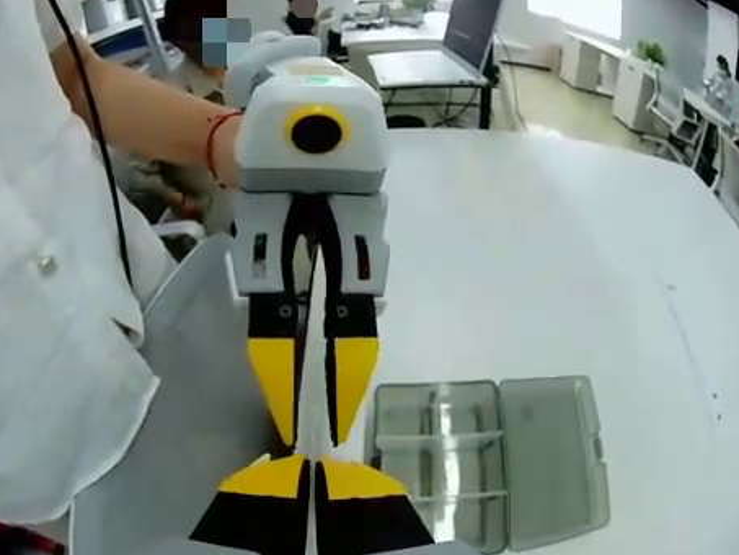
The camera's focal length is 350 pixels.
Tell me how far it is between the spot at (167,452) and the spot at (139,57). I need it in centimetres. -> 224.4 cm
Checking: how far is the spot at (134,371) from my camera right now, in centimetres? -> 20.3 cm
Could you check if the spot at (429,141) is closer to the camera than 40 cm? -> no
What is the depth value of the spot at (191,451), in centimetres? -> 23.2 cm
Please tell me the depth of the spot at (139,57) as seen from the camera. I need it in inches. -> 55.9 in
